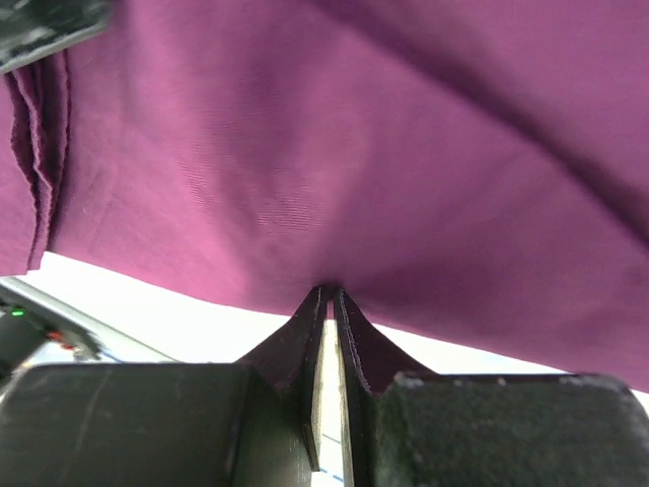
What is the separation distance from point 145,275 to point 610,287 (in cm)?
18.2

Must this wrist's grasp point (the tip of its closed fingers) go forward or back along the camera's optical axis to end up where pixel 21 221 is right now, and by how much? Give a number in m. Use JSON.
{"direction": "forward", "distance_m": 0.030}

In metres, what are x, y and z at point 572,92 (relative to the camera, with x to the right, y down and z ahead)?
(0.057, -0.038, 0.094)

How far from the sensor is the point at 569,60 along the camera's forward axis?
9.1 centimetres

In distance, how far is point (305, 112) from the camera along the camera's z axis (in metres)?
0.112

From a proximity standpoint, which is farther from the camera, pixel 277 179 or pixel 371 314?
pixel 371 314

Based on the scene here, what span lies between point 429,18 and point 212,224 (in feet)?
0.319

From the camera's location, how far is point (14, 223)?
181 mm

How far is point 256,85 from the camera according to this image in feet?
0.361

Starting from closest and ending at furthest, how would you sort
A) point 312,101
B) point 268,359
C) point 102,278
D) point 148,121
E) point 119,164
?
point 268,359, point 312,101, point 148,121, point 119,164, point 102,278

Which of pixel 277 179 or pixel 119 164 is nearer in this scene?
pixel 277 179

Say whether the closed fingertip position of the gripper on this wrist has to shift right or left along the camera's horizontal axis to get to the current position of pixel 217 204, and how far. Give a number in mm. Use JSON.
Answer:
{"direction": "left", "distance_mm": 39}

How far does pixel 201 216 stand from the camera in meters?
0.147

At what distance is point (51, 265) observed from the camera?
0.366m

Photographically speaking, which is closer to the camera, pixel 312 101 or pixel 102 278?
pixel 312 101

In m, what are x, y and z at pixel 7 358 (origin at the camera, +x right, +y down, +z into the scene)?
(-0.391, 0.131, 0.474)

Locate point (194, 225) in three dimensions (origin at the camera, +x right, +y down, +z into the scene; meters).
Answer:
(-0.053, -0.009, 0.153)

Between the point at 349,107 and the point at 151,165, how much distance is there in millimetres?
79

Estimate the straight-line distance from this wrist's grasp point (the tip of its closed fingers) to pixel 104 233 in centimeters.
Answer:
10.7

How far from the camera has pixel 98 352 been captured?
1.719ft

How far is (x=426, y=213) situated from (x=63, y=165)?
0.480 ft

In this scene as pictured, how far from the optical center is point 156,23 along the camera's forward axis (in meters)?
0.105

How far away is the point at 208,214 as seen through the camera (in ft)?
0.474

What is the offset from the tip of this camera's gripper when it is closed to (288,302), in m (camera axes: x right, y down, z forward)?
(-0.017, 0.004, 0.013)

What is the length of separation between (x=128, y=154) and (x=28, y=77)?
3.6 centimetres

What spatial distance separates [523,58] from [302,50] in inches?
2.13

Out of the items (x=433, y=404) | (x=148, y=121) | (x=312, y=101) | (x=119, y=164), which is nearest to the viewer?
(x=433, y=404)
